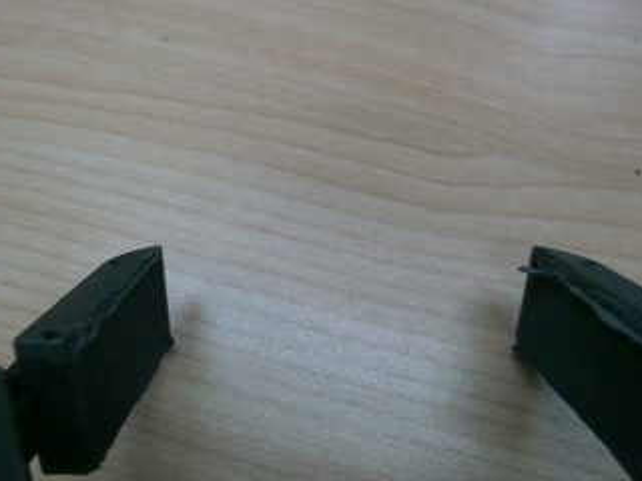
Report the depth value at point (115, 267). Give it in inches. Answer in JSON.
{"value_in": 3.0}
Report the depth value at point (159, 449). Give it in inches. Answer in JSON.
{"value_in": 3.5}
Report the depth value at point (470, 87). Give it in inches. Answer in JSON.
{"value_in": 5.4}
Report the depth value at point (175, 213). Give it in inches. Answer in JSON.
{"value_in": 4.5}
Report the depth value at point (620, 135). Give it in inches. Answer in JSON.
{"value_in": 5.1}
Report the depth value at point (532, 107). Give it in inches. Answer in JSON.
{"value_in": 5.2}
